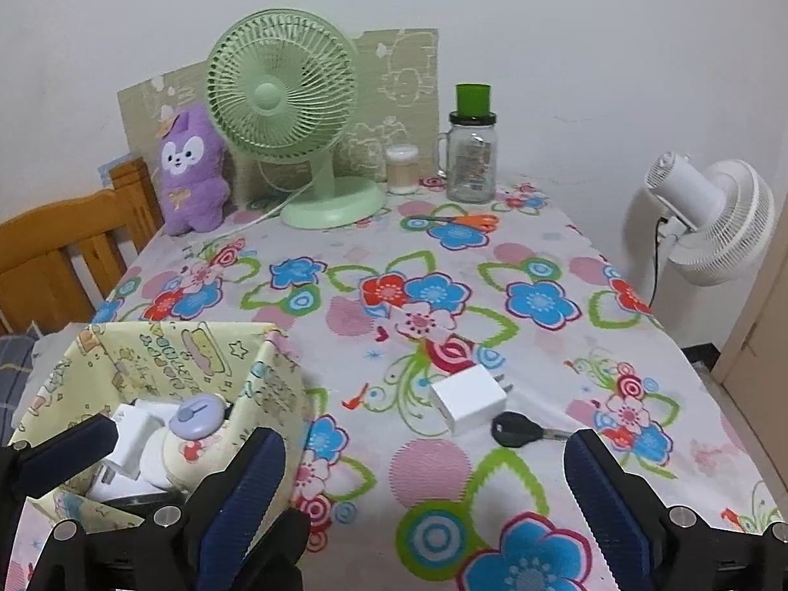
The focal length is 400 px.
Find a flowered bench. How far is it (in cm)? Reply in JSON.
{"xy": [529, 589], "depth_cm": 19.6}
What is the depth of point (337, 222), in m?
0.555
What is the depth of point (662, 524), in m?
0.067
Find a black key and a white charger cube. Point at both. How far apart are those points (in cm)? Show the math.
Black key: pixel (516, 430), depth ≈ 28.5 cm
White charger cube: pixel (469, 399), depth ≈ 28.3 cm
Difference across the image ≈ 4.4 cm
Depth difference = 28.5 − 28.3 = 0.2 cm
Total distance = √(difference across the image² + depth difference²) = √(4.4² + 0.2²) = 4.4 cm
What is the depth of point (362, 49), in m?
0.538
